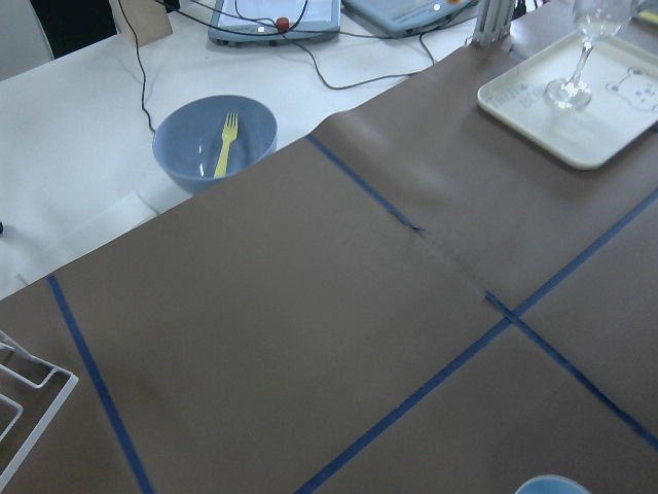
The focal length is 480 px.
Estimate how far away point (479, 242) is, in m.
0.581
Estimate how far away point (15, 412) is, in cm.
48.7
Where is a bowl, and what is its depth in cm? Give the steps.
Pixel: (188, 138)
Endpoints: (161, 164), (268, 110)
Size in pixels = √((268 − 161)² + (164 − 110)²) = 120 px
True size ≈ 19.5 cm
Depth = focal length × true size / size in pixels = 480 × 19.5 / 120 = 78.0 cm
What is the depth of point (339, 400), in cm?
48.3
